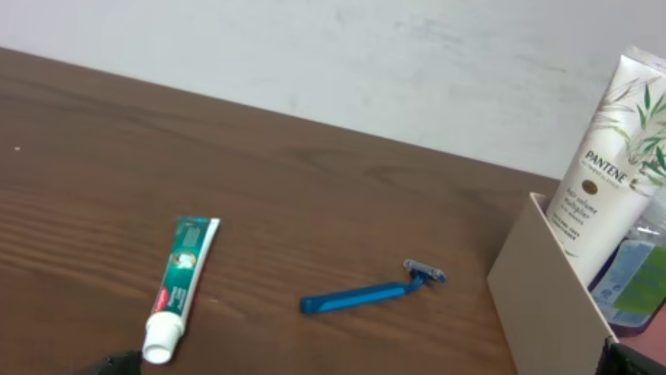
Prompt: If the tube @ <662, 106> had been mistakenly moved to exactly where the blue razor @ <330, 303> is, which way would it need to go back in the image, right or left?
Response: Right

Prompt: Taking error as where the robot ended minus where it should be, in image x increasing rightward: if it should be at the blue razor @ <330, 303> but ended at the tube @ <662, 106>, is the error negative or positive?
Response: Positive

